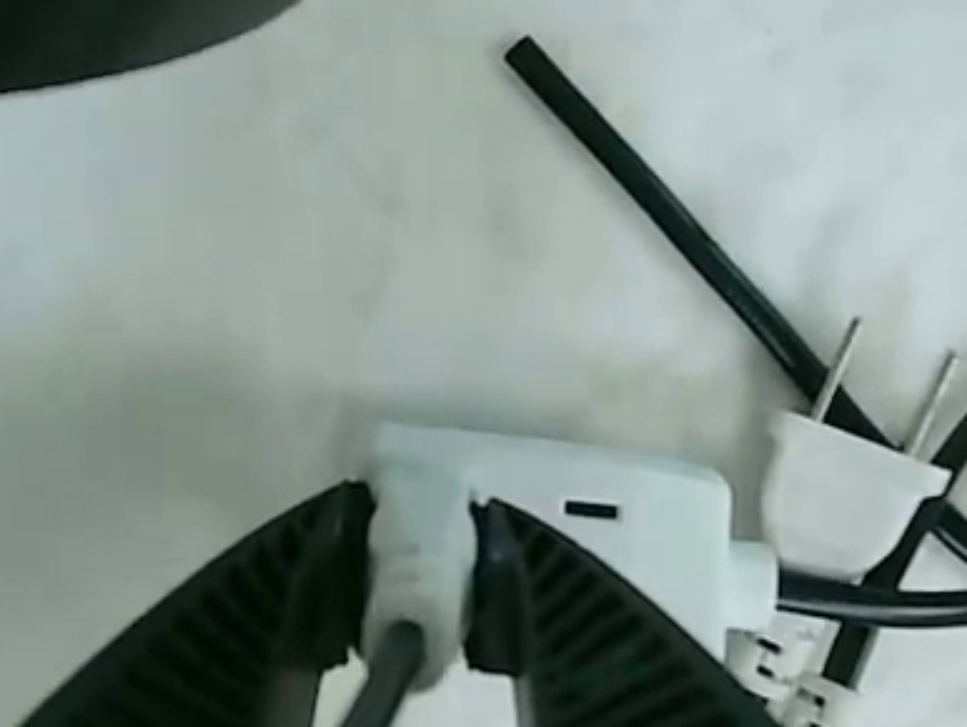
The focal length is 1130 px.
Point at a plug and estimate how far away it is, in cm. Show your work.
Pixel: (840, 495)
Endpoints: (774, 424), (946, 487)
Apparent size = sqrt((946 - 774)^2 + (487 - 424)^2) = 183 px
Physical size ≈ 2.5 cm
Depth = focal length * physical size / apparent size = 1130 * 2.5 / 183 = 15.4 cm
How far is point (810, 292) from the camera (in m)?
0.150
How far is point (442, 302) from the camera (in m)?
0.147
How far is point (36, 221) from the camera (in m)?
0.143
